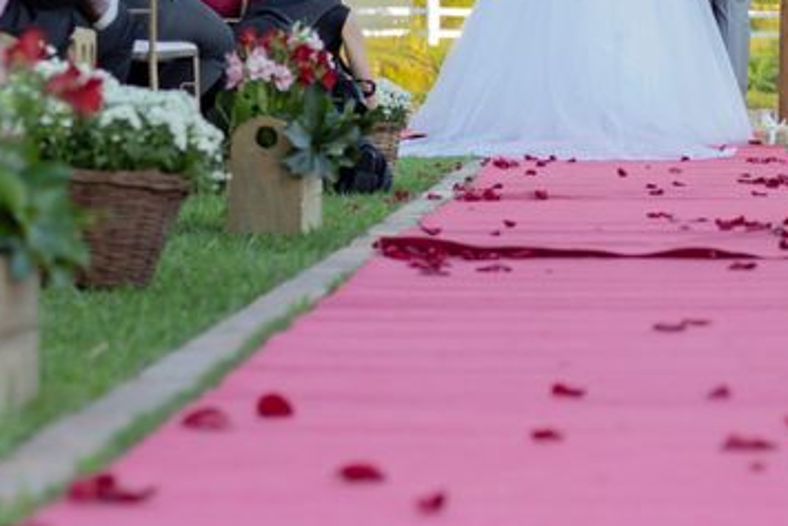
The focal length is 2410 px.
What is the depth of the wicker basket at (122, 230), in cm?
527.3
